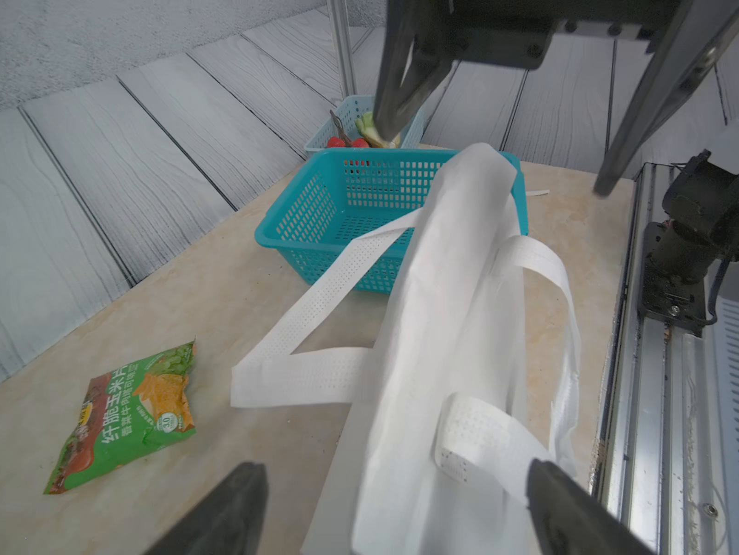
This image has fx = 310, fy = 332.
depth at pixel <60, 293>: 48.4 centimetres.
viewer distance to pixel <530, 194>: 57.9 centimetres.
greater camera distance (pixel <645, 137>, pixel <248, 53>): Pixel <248, 53>.
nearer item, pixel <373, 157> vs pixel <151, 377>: Pixel <151, 377>.
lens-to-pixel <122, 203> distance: 52.7 centimetres.
